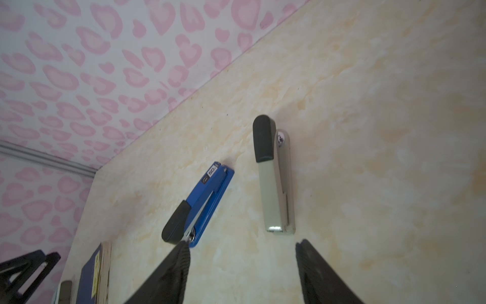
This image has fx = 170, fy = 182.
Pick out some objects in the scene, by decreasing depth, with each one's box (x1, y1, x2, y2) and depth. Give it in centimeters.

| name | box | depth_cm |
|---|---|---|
| dark blue book | [76, 244, 102, 304] | 41.3 |
| blue stapler | [162, 162, 234, 248] | 27.6 |
| gray stapler | [253, 115, 295, 234] | 22.3 |

